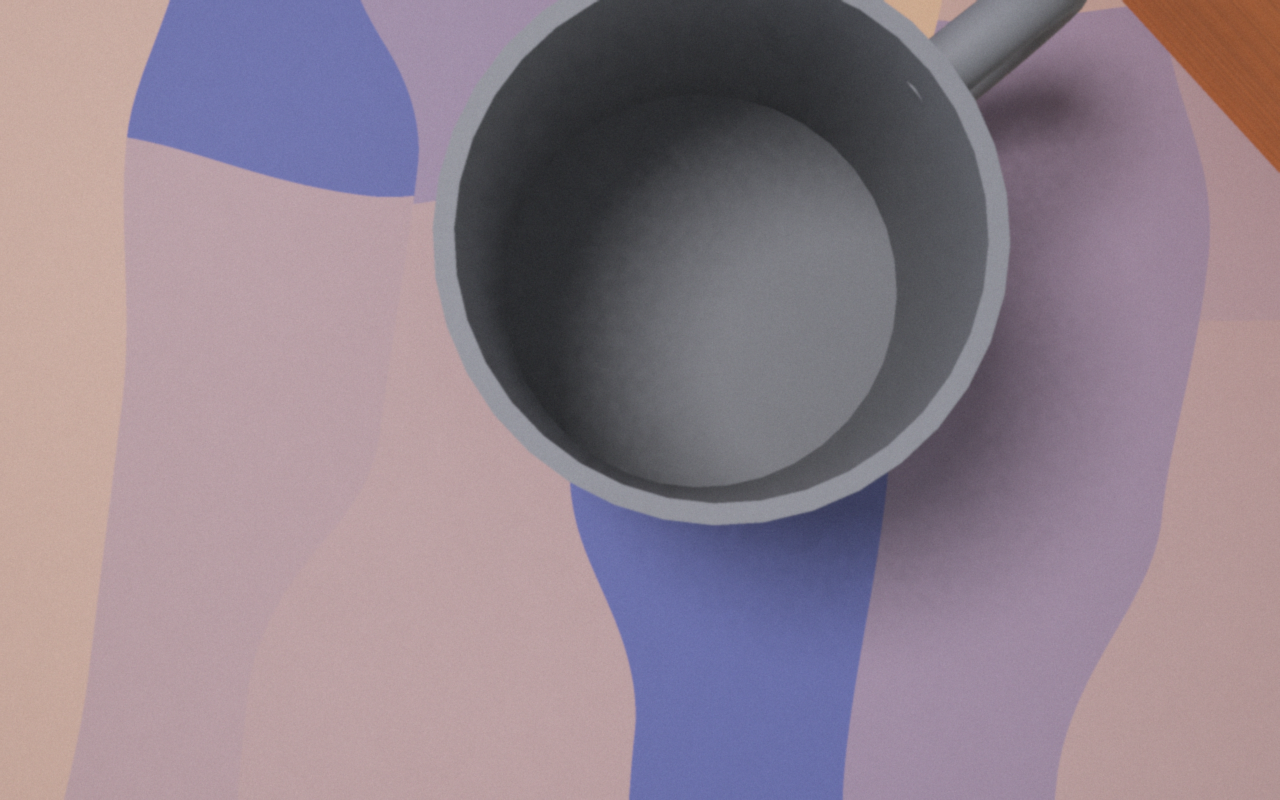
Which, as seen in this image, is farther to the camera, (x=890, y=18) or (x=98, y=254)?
(x=98, y=254)

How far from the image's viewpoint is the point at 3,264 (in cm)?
28.1

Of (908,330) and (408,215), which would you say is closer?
(908,330)

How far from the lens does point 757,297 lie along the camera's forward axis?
276 millimetres

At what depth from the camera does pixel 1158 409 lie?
11.02 inches

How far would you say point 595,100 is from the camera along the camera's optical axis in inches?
10.19

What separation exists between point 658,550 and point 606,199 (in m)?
0.07

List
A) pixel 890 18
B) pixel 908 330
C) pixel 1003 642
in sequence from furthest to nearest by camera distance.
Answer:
1. pixel 1003 642
2. pixel 908 330
3. pixel 890 18

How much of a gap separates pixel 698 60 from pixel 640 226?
0.04 m

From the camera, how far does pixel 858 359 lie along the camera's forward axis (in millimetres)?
276

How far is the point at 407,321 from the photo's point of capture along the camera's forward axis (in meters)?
0.28

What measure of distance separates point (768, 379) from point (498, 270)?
55 mm

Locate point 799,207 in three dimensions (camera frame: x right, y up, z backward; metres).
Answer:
(0.030, 0.036, -0.277)

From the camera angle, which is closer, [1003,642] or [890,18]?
[890,18]

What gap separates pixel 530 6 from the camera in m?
0.28

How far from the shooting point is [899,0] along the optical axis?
28.2cm

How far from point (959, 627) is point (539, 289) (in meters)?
0.10

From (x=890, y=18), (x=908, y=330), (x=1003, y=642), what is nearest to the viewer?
(x=890, y=18)

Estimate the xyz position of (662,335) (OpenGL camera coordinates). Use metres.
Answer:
(0.004, 0.012, -0.276)

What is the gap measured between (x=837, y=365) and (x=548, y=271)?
57 millimetres

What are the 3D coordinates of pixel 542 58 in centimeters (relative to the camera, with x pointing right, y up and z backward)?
(-1.4, 5.0, -21.2)

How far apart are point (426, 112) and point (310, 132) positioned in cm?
2.3

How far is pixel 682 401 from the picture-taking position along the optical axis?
276 millimetres
